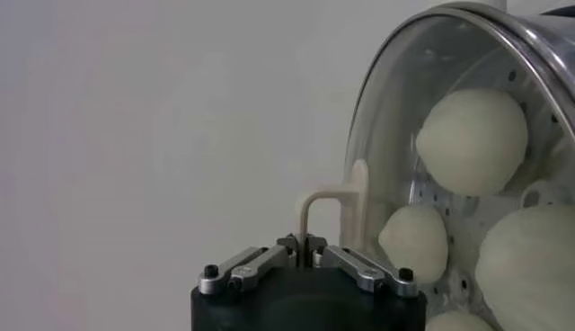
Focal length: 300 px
What's the z-distance of the spot at pixel <269, 228> from the camera (centimetres)? Number only.
Answer:
45.0
What's the depth to the spot at pixel <26, 22> (centimetres)? Number only.
Answer:
37.3
How far away from the viewer does the spot at pixel <315, 32> sit (centimetres)? Number only.
Answer:
42.4
